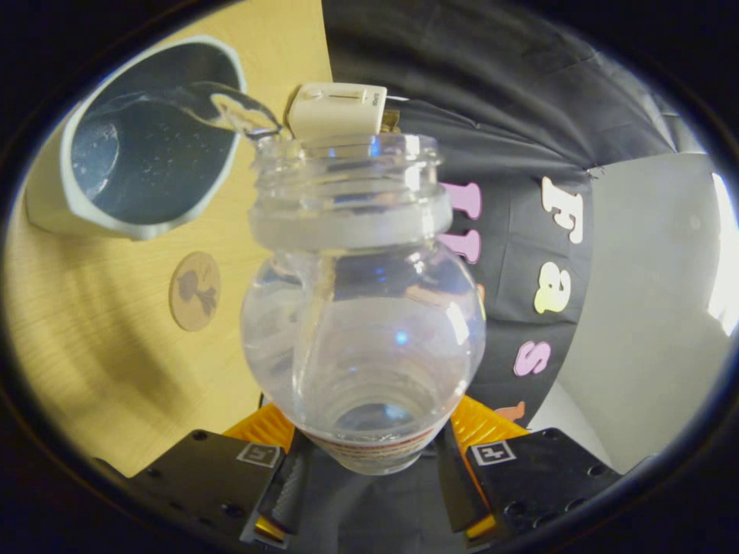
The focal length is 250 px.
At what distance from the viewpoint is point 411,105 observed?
31.09 inches

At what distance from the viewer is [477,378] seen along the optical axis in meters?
0.921

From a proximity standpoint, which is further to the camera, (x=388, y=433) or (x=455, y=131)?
(x=455, y=131)

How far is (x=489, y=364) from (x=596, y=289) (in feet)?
2.805

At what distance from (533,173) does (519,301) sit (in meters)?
0.682

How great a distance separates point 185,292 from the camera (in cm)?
19.2

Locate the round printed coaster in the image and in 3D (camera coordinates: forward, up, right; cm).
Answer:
(195, 291), at (21.1, -1.4, -17.6)

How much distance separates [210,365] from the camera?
9.56 inches

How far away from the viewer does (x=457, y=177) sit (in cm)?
84.9

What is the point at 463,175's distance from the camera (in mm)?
851

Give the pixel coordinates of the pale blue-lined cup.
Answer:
(142, 138)

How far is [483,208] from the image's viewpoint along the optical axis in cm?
86.9

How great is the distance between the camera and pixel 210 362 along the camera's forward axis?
0.243 m

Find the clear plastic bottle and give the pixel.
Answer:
(362, 308)

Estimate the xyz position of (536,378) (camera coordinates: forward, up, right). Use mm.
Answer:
(990, -596, 856)

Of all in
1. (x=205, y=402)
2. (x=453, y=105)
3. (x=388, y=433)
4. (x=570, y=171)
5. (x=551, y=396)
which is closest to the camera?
(x=388, y=433)

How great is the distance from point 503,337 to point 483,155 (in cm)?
87.9

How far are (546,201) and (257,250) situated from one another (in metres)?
1.186

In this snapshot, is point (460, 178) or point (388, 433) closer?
point (388, 433)

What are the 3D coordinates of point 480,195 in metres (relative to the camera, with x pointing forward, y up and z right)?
(0.865, 0.366, 0.426)

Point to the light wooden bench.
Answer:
(104, 369)
